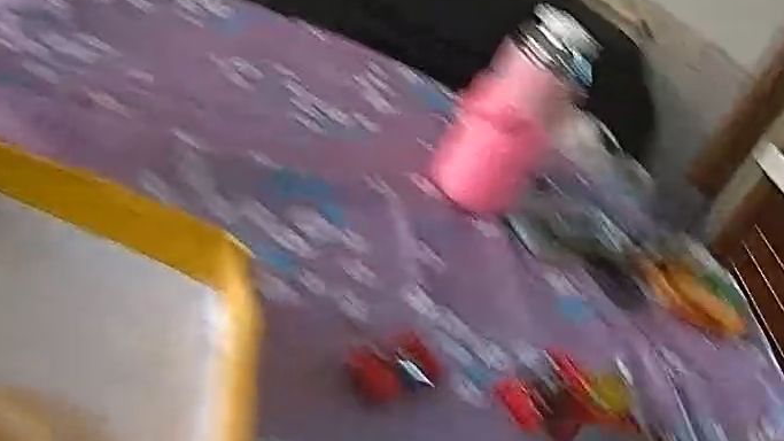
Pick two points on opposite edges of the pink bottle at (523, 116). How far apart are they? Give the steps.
Real size ~ 8.2 cm
Opposite edges: (472, 84), (553, 135)
Size in the image = sqrt((553 - 472)**2 + (135 - 84)**2) = 96 px
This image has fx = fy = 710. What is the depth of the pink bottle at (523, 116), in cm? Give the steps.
Depth = focal length * real size / size in the image = 710 * 8.2 / 96 = 60.6 cm
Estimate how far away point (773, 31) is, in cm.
172.4
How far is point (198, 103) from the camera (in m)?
0.536
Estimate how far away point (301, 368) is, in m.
0.372
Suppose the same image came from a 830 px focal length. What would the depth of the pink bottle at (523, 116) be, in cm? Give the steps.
Depth = focal length * real size / size in the image = 830 * 8.2 / 96 = 70.9 cm
